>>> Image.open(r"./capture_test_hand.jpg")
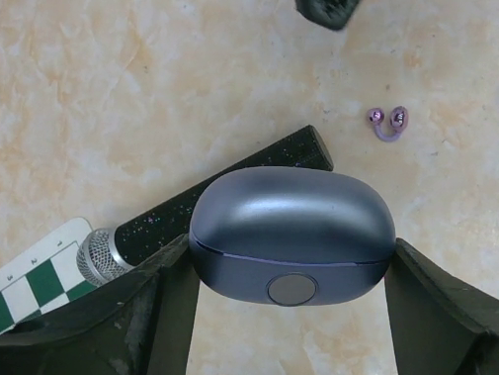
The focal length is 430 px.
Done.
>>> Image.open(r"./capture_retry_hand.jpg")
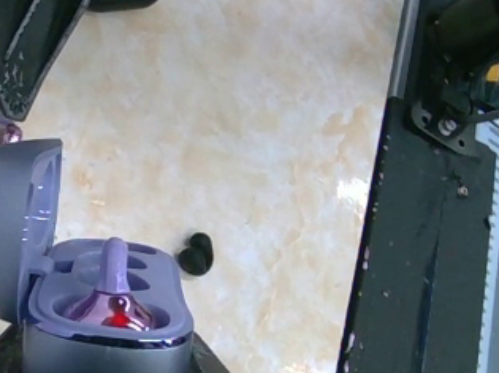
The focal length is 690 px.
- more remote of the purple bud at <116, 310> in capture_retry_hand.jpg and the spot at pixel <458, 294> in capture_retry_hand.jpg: The spot at pixel <458, 294> in capture_retry_hand.jpg.
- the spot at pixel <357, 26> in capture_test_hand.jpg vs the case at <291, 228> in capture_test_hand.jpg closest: The case at <291, 228> in capture_test_hand.jpg.
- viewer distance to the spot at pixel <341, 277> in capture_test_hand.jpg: 0.123 m.
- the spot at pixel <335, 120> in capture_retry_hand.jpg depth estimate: 0.539 m.
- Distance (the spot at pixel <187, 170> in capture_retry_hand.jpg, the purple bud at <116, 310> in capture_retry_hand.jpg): 0.345 m.
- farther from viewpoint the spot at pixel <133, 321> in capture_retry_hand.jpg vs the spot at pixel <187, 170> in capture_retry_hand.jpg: The spot at pixel <187, 170> in capture_retry_hand.jpg.
